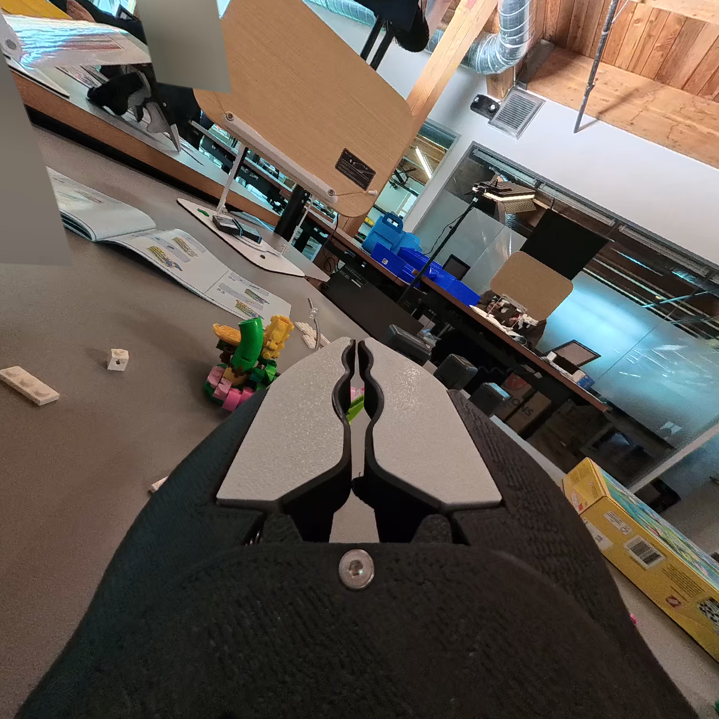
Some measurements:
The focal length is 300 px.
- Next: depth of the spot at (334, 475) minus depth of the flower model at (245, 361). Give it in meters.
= -0.14
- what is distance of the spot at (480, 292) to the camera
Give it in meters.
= 3.75
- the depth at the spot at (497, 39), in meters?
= 2.52
